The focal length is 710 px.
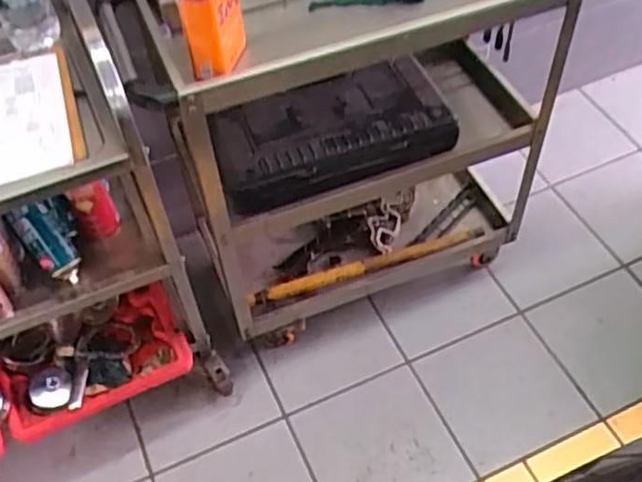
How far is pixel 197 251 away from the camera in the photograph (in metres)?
1.891

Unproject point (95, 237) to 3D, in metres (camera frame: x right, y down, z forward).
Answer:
(-0.422, -0.007, 1.336)

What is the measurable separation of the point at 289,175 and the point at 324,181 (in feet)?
0.223

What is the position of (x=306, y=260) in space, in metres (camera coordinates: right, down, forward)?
(-0.034, 0.046, 1.707)

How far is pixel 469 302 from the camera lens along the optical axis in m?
1.723

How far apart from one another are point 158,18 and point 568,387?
1.137 meters

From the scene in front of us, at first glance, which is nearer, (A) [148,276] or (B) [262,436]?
(A) [148,276]

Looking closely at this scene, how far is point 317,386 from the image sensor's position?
1.613 metres

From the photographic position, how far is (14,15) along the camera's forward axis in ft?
4.013

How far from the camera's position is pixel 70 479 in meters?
1.528

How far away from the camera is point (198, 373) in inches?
65.21

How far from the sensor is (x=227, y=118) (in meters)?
1.444

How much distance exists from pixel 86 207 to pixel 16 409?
0.423 meters

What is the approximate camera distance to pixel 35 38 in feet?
4.096

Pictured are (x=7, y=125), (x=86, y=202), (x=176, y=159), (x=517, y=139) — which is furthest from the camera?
(x=176, y=159)

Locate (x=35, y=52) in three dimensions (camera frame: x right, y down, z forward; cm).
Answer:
(-49.3, -32.6, 123.5)

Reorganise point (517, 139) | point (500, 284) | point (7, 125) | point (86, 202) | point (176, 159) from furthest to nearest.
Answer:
point (500, 284)
point (176, 159)
point (517, 139)
point (86, 202)
point (7, 125)

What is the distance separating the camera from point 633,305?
1.691m

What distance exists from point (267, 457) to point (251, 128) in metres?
0.695

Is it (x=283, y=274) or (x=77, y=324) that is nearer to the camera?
(x=77, y=324)

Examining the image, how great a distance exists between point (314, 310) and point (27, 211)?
669 mm

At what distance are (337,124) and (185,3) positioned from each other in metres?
0.452

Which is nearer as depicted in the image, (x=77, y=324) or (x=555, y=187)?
(x=77, y=324)
